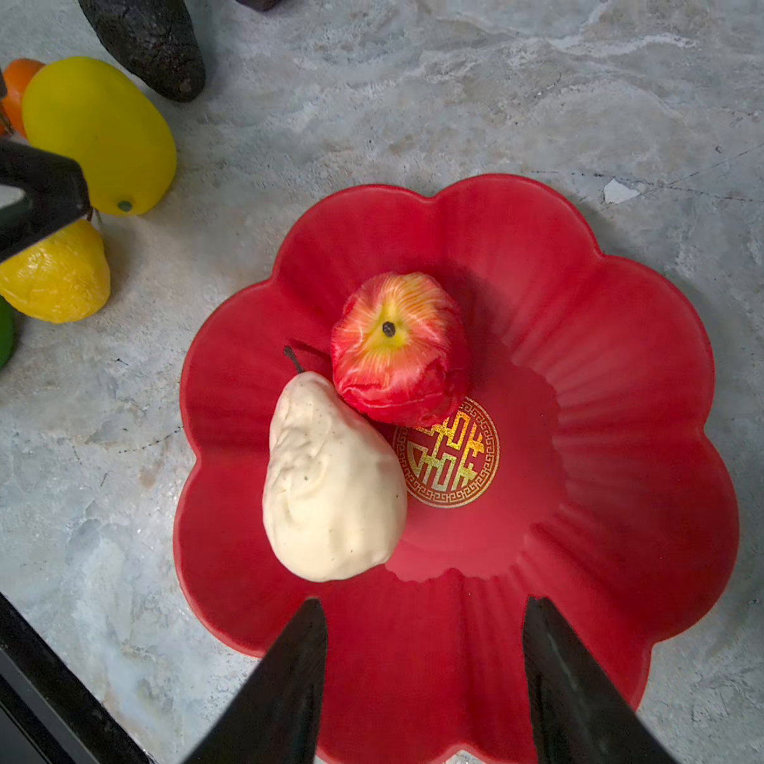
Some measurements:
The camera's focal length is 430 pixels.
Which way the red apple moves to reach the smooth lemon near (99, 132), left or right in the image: left.
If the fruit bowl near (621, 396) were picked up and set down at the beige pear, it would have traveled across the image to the left.
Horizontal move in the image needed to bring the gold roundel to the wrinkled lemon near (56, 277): left.
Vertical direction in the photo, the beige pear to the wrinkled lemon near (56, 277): up.
